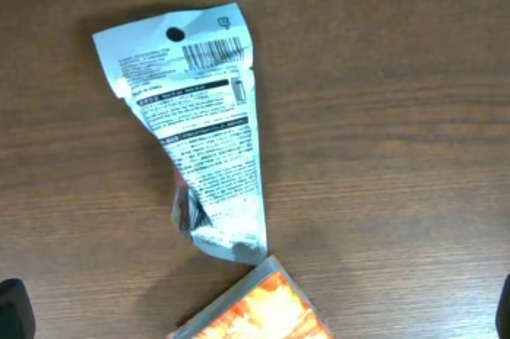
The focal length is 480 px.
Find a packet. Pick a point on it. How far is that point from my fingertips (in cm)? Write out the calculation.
Where the fingertips would meet: at (263, 302), depth ≈ 9.5 cm
Packet: at (177, 56), depth ≈ 24.0 cm
Forward = object depth - fingertip depth = 24.0 - 9.5 = 14.5 cm
Right of the fingertips ≈ -4.5 cm
Down from the fingertips ≈ -7.3 cm
Straight-line distance = √(forward² + right² + down²) = √(14.5² + (-4.5)² + (-7.3)²) = 16.8 cm
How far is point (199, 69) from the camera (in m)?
0.240
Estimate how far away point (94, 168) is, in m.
0.259
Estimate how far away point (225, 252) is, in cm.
25.1
